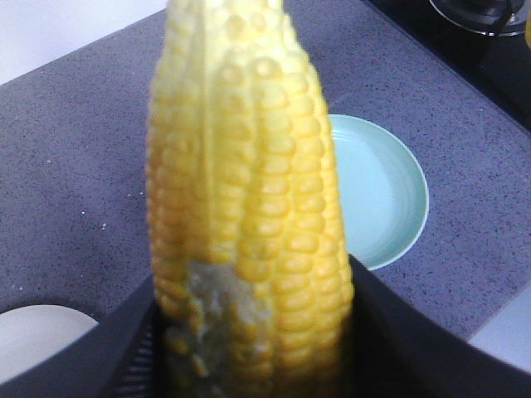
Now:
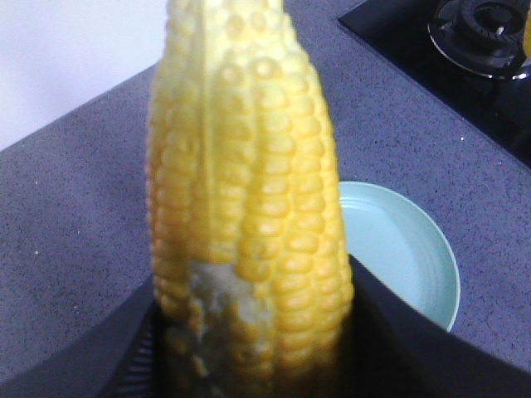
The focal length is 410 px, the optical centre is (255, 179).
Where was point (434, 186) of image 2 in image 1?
[416, 127]
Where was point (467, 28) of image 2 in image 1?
out of view
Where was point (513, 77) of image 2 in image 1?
[500, 34]
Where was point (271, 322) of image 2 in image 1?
moved
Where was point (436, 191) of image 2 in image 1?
[418, 130]
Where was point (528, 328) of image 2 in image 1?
[491, 251]
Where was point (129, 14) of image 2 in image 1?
out of view
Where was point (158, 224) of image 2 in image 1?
on the gripper
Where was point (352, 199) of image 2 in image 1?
[338, 132]
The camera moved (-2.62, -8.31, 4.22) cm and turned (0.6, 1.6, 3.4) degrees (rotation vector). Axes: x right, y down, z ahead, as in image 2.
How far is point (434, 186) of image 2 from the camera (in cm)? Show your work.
Same point in image 1: (416, 127)
Lens distortion: small
Without the rotation = (416, 127) rotated by (-0.6, -1.6, -3.4) degrees = (400, 123)
Parallax in y = 123 - 186 = -63 px
Pixels from centre = 123 - 179 = -56 px
Depth = (focal length * move down - pixels from centre * move ahead) / parallax = (410 * (-8.31) - (-56) * 4.22) / (-63) = (-3407.1 - (-236.32)) / (-63) = -3170.78 / (-63) = 50.3 cm
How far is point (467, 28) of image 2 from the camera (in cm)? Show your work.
Same point in image 1: out of view, so can't triangulate
Depth: about 57.8 cm
